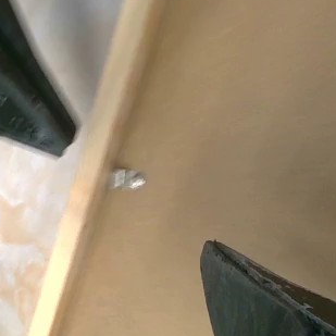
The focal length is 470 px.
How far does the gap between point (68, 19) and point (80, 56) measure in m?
0.021

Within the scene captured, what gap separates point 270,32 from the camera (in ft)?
0.563

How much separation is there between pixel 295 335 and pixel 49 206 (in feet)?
0.610

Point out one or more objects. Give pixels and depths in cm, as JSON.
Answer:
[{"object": "board", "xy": [325, 119], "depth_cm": 16.1}]

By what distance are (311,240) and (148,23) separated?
101 mm

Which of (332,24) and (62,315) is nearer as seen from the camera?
(332,24)

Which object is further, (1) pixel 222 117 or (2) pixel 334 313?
(1) pixel 222 117

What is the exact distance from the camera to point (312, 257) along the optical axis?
0.166 metres

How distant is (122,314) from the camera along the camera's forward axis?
214 millimetres

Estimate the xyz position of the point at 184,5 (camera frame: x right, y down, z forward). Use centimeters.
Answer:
(0.5, -6.3, 18.8)

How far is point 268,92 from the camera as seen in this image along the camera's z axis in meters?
0.171

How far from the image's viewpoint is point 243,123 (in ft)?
0.580

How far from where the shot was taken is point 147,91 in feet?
0.652

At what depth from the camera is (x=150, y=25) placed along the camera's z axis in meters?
0.191

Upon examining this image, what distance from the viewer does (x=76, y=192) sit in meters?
0.216

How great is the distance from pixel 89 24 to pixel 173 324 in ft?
0.478

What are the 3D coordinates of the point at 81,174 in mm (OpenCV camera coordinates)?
(-40, 3, 214)

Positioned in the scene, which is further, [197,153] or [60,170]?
[60,170]
